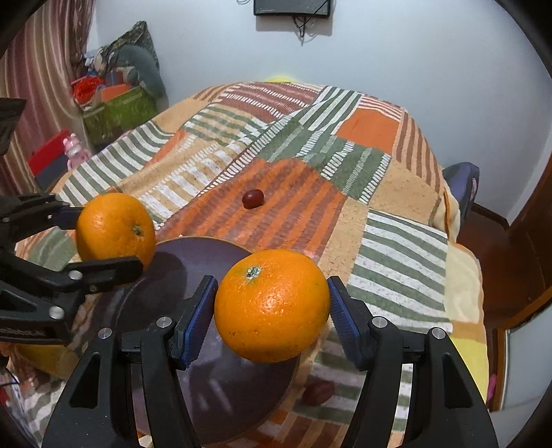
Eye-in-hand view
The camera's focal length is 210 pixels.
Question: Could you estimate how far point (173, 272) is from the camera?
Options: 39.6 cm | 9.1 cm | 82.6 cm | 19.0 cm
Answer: 19.0 cm

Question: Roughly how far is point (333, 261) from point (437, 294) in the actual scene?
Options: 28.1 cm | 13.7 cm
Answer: 13.7 cm

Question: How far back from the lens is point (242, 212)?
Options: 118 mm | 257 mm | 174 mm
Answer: 257 mm

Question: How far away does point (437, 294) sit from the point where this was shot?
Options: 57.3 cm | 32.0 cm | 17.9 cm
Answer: 17.9 cm

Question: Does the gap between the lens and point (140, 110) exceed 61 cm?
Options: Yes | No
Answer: Yes

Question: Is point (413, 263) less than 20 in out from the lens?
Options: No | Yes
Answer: Yes

